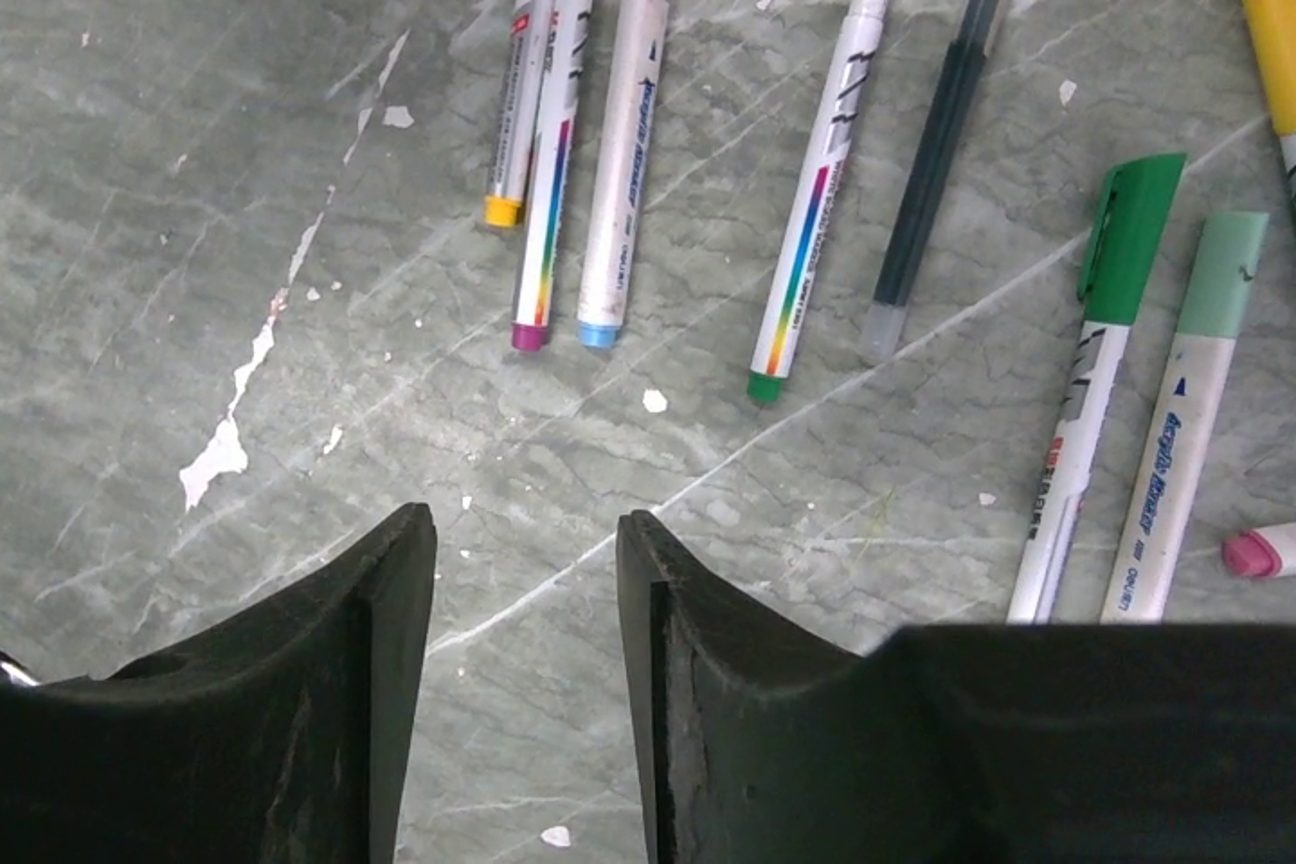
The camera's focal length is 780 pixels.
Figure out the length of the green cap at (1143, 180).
4.0 cm
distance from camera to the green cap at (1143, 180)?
18.8 cm
